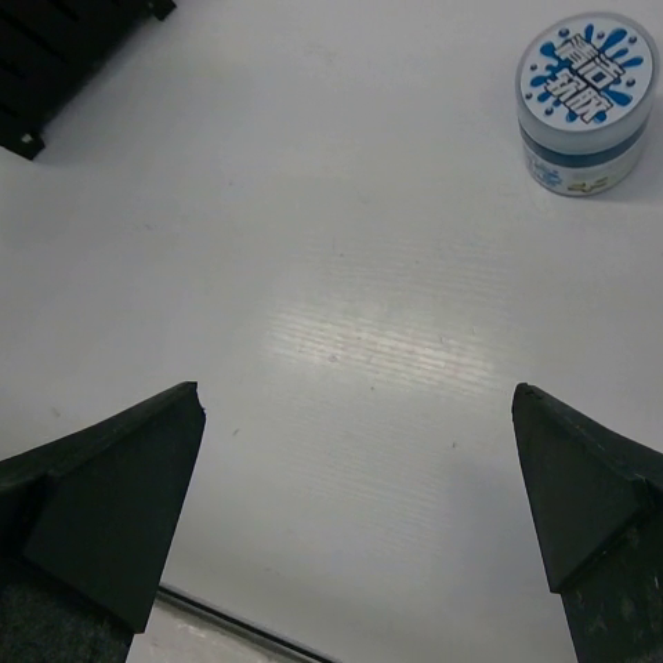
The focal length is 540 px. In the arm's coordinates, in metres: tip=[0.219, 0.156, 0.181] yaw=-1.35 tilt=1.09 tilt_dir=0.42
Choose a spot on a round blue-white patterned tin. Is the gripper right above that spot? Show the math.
Round blue-white patterned tin: pixel (590, 72)
Where the gripper would land: (475, 414)
Error right in the picture: about 0.071 m
Error up in the picture: about 0.153 m
Picture right, in the arm's axes = (cos(yaw), sin(yaw)) = (cos(-1.35), sin(-1.35)) = (0.219, -0.976)
Picture up, in the arm's axes = (-sin(yaw), cos(yaw)) = (0.976, 0.219)
Move = error right * picture right + error up * picture up = 0.071 * (0.219, -0.976) + 0.153 * (0.976, 0.219) = (0.165, -0.036) m
Goal = tip + move = (0.219, 0.156) + (0.165, -0.036) = (0.384, 0.120) m
Distance to move = sqrt(0.165^2 + (-0.036)^2) = 0.169 m
Lined up (within 0.02 m)? 0.169 >= 0.02, so no
